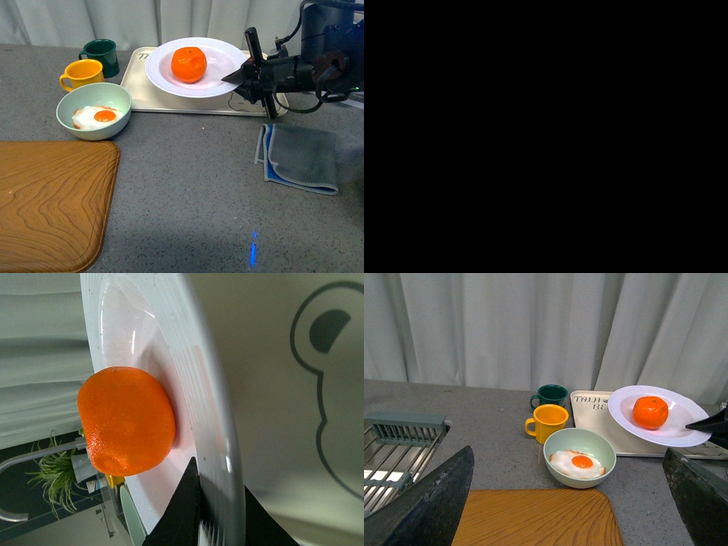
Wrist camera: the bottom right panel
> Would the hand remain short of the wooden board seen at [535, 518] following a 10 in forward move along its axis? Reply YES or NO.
NO
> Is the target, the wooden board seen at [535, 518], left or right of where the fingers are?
left
